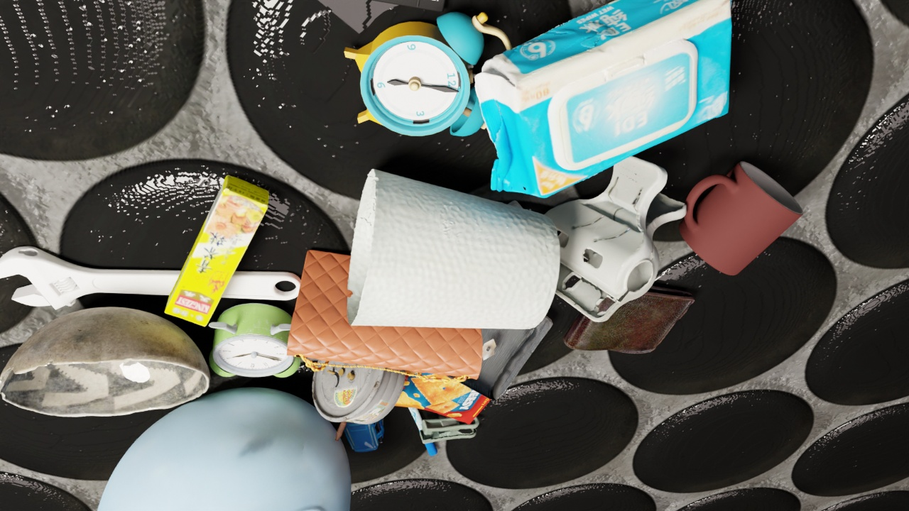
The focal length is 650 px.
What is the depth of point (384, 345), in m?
0.591
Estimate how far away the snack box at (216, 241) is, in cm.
59.1
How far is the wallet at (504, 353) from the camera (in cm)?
70.8
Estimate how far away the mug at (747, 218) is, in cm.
61.2
